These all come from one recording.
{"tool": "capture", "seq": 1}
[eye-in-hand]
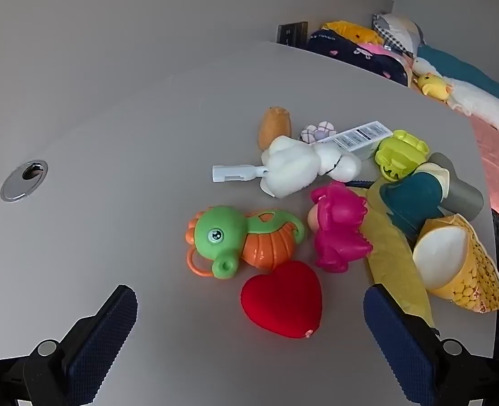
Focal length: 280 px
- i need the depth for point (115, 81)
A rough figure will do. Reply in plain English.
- Its depth is about 319 mm.
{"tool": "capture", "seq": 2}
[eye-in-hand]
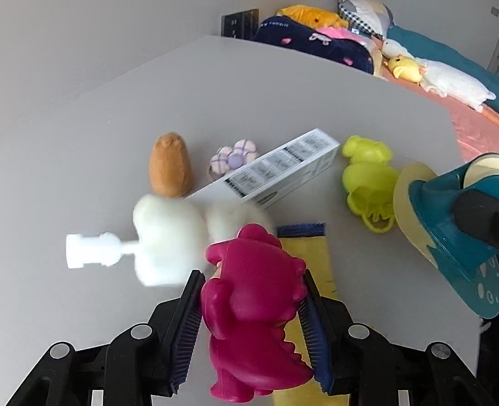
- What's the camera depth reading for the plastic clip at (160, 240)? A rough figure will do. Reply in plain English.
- That's 125 mm.
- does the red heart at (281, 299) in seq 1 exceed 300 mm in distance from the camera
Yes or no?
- No
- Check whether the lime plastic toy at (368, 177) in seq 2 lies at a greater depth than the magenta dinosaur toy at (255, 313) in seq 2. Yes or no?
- Yes
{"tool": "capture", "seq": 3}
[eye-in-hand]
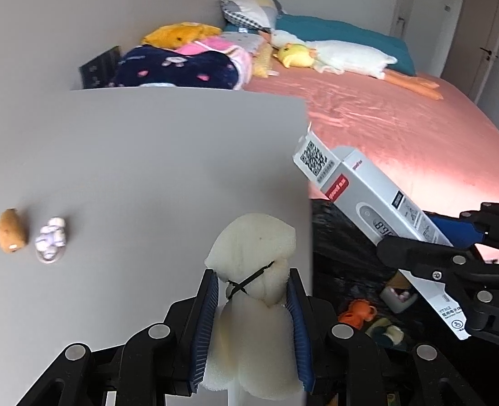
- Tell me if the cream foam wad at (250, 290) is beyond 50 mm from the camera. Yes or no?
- Yes
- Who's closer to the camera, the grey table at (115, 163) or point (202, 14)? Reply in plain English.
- the grey table at (115, 163)
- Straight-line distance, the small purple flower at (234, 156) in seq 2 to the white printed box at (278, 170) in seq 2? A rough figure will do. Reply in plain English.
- ~42 mm
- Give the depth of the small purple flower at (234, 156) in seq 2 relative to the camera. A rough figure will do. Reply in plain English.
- I'd say 217 mm.
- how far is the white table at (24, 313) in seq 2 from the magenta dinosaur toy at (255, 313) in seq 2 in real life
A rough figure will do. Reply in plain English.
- Around 161 mm.
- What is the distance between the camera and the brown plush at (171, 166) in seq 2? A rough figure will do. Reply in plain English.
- About 178 mm.
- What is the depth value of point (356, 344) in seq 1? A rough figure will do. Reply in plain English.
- Estimated at 148 mm.
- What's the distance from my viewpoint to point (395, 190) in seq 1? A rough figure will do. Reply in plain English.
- 219 mm from the camera.
